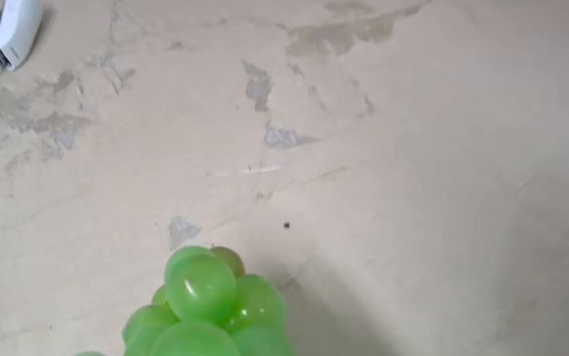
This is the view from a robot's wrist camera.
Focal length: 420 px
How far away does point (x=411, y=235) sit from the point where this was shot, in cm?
19.5 cm

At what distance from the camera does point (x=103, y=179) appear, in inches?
9.0 in

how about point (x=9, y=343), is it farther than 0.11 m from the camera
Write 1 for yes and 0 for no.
1

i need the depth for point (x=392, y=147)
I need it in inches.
8.7 in

